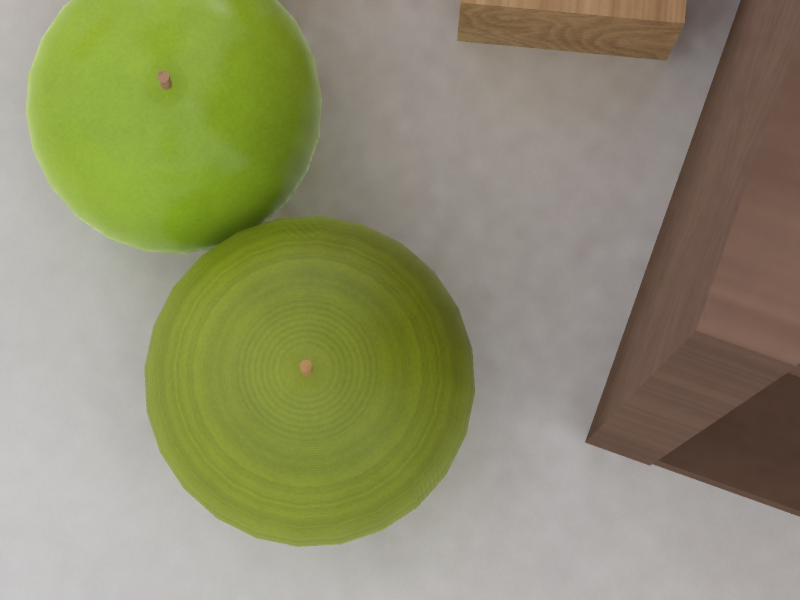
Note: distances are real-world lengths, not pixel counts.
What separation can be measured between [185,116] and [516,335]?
10.2 centimetres

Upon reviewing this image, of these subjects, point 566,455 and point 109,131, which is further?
point 566,455

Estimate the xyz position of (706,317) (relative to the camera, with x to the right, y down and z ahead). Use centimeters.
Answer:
(4.5, 0.3, 51.5)

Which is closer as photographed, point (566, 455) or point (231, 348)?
point (231, 348)

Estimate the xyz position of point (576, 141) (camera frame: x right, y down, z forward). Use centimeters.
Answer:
(4.0, -3.6, 80.4)

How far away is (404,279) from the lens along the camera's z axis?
74.5 cm

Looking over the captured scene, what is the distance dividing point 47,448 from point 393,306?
0.102 m

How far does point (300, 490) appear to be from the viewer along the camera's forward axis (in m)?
0.737

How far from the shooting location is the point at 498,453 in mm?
796

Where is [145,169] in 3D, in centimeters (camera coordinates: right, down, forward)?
(-5.4, -2.8, 74.6)

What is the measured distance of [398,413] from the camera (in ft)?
2.414

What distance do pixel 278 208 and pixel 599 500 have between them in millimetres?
100

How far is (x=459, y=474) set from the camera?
2.611 feet

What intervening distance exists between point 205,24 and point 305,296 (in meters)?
0.063

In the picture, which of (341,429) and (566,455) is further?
(566,455)

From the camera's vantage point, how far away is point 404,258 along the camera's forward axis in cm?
75.3

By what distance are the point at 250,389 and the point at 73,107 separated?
0.073 meters

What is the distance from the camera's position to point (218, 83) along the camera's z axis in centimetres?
74.5

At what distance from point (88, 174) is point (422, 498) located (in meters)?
0.100

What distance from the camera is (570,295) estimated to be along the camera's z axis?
0.800 m

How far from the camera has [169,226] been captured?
0.756m
